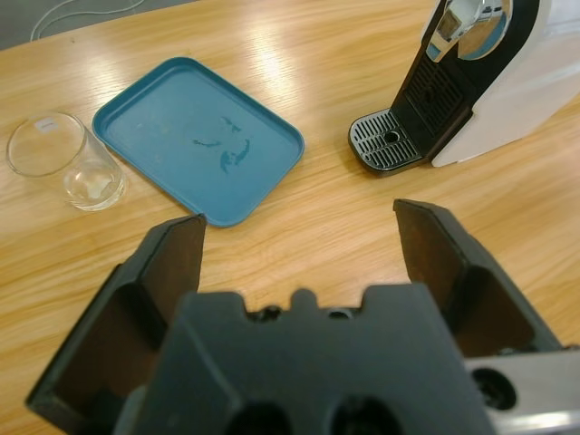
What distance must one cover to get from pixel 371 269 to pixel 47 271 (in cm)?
35.5

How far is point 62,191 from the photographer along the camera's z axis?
262mm

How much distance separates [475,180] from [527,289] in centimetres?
15.0

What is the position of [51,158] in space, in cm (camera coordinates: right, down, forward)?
(-26.2, -8.2, 28.3)

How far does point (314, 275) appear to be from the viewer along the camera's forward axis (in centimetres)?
30.5

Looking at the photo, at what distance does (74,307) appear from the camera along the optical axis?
27.5 cm

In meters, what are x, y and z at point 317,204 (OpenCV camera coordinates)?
(0.027, -0.038, 0.334)

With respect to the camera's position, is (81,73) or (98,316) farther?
(81,73)

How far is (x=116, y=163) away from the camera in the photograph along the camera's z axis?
0.995ft

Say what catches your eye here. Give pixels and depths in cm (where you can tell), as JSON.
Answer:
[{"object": "blue tray", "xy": [200, 140], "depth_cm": 34.8}, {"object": "clear glass", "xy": [63, 163]}]

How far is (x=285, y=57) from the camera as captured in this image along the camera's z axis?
40.7 cm

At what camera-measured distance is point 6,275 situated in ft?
0.914

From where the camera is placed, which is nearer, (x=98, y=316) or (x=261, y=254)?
(x=98, y=316)

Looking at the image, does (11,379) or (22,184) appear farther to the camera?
(22,184)

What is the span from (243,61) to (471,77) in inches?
12.06

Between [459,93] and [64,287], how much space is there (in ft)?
1.463

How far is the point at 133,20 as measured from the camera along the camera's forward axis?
408mm

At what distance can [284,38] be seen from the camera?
1.374 feet
